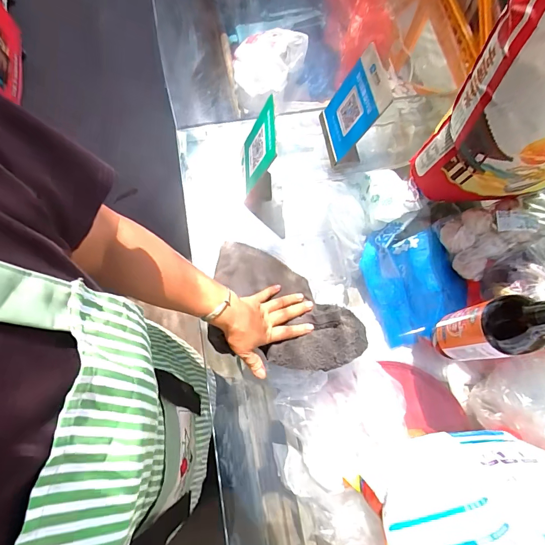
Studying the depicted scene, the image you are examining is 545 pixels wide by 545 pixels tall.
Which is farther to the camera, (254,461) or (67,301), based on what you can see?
(254,461)

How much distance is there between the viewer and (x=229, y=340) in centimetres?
49.7

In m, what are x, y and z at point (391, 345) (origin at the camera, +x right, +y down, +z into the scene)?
(0.246, 0.152, 0.733)

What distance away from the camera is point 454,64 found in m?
0.954

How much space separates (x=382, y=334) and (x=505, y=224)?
0.305 metres

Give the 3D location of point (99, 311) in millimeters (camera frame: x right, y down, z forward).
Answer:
(-114, 25, 234)

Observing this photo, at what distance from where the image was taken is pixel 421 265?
0.657 meters

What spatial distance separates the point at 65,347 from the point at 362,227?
0.622 meters

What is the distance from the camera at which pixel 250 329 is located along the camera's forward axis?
49.9 centimetres

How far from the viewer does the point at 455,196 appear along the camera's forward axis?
25.51 inches

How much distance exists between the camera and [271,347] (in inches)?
21.95

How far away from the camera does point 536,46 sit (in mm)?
372

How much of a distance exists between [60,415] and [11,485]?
3.5 cm

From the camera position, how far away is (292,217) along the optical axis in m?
0.730

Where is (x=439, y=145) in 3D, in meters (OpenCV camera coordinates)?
(0.284, -0.216, 0.602)

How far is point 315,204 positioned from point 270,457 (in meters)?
0.971

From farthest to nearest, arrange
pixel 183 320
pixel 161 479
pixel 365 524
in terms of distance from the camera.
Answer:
1. pixel 183 320
2. pixel 365 524
3. pixel 161 479

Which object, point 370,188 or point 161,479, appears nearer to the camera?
point 161,479

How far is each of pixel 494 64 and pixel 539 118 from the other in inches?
3.48

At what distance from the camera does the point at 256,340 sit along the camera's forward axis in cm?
51.3

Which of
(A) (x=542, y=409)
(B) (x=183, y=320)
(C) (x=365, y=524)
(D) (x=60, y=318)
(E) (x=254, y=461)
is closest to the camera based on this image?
(D) (x=60, y=318)

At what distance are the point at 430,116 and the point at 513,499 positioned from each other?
72.0 centimetres

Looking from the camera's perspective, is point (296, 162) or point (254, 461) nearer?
point (296, 162)
